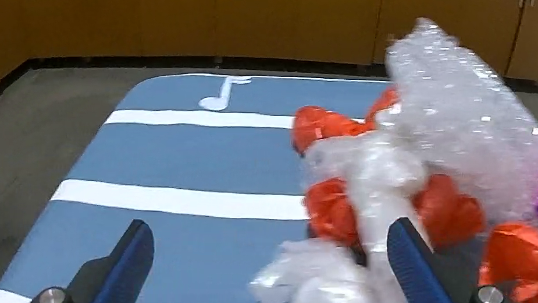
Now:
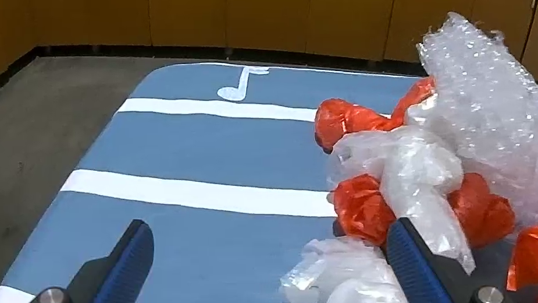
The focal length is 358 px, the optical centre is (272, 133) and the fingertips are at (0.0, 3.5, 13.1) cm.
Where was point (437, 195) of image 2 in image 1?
[398, 196]
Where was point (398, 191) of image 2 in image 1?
[359, 193]
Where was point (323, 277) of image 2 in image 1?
[288, 275]
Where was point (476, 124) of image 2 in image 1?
[437, 127]
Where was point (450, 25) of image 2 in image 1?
[417, 31]
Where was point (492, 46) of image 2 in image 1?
[450, 51]
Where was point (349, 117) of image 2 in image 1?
[324, 124]
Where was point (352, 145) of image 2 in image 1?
[322, 150]
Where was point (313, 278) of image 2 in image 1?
[279, 277]
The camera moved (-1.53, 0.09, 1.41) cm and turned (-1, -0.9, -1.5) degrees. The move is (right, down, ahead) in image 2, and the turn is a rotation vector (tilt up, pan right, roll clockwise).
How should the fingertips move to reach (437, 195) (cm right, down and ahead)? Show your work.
Match in image 1: (398, 196)
Lens distortion: too large to triangulate
Depth ≈ 17.1 cm
Right of the camera ≈ 8.6 cm
Down from the camera ≈ 3.2 cm
From the fingertips = (right, down, depth) - fingertips = (8.6, 3.2, 17.1) - (0.0, 3.5, 13.1) = (8.6, -0.3, 4.0) cm
Between the fingers? no
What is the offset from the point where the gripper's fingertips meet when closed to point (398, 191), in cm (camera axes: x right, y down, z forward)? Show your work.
Match in image 1: (359, 193)
Lens distortion: too large to triangulate
Depth ≈ 17.5 cm
Right of the camera ≈ 6.5 cm
Down from the camera ≈ 3.0 cm
From the fingertips = (right, down, depth) - fingertips = (6.5, 3.0, 17.5) - (0.0, 3.5, 13.1) = (6.5, -0.5, 4.4) cm
Between the fingers? no
